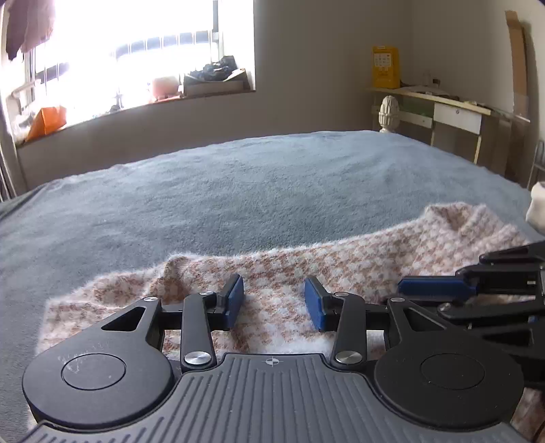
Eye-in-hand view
Relative to the camera, the bed at (272,191) sits at a depth of 36 cm.
The checked sweater at (358,259) appears at a camera distance of 17 cm.
Relative to the camera, point (259,262) sits at a depth of 17 cm.
Comparing point (223,46) with point (253,6), the object at greater depth is point (223,46).
The camera's distance to point (237,241) comes out to 25 cm.
Of point (129,339) and point (437,137), the more distant from the viewpoint is point (437,137).
Between the bed at (272,191) and the checked sweater at (358,259), the distance is 21 cm.
